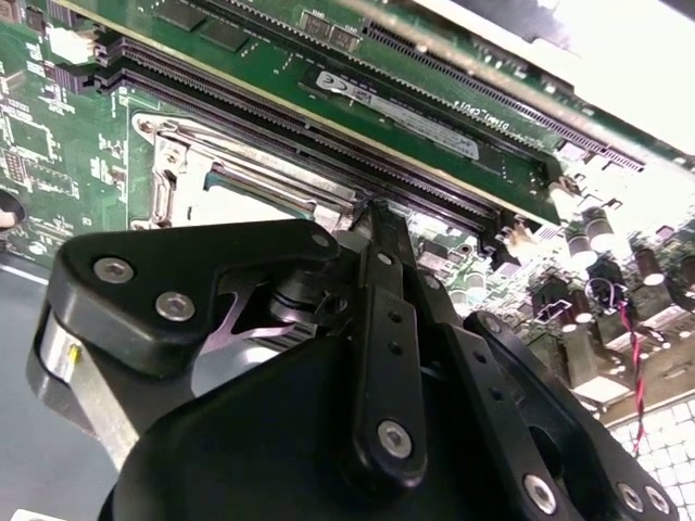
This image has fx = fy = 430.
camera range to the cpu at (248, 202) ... 16.0 centimeters.
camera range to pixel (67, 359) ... 7.5 centimeters.
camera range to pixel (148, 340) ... 6.8 centimeters.
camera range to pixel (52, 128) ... 16.2 centimeters.
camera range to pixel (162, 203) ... 17.1 centimeters.
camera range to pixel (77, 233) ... 20.6 centimeters.
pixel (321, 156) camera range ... 14.5 centimeters.
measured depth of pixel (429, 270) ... 17.4 centimeters.
